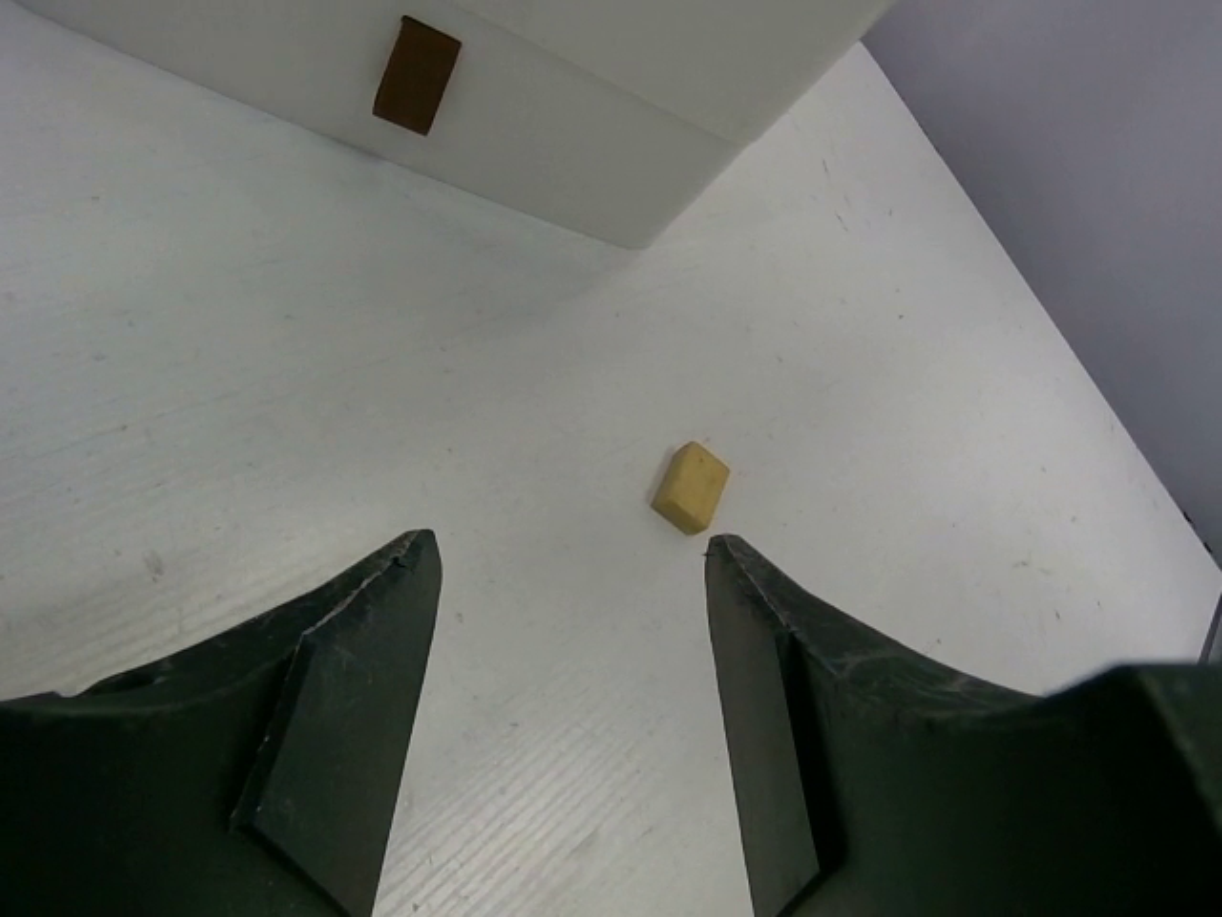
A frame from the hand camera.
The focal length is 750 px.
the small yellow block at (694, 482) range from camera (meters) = 0.304
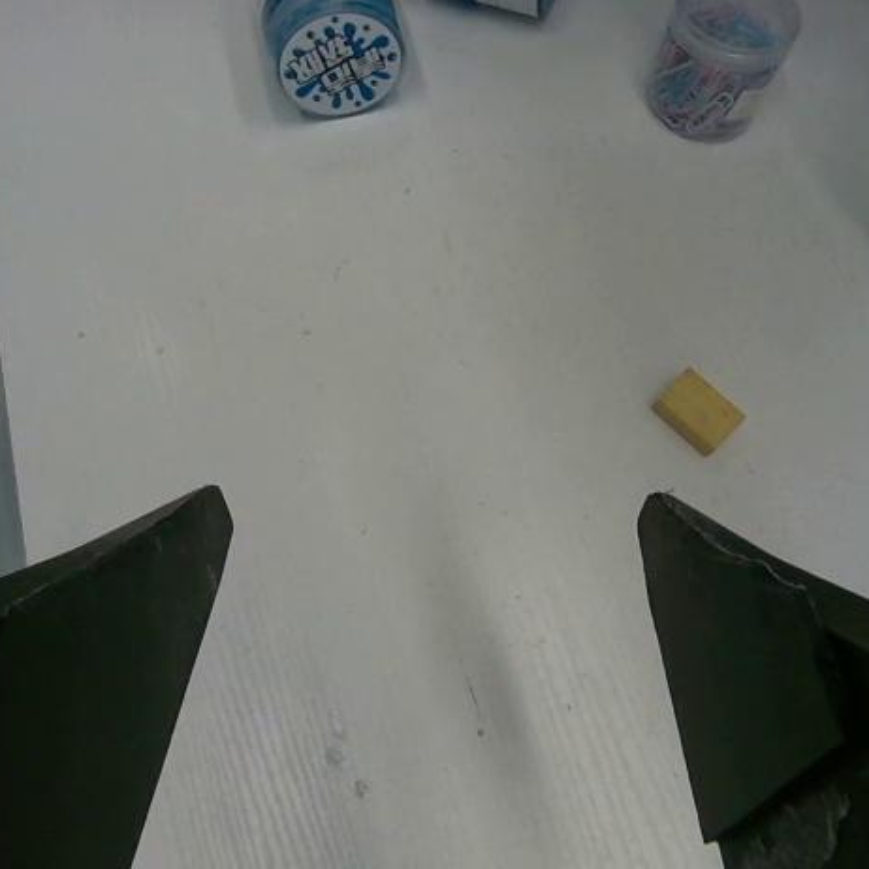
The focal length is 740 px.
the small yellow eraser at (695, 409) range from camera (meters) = 0.310
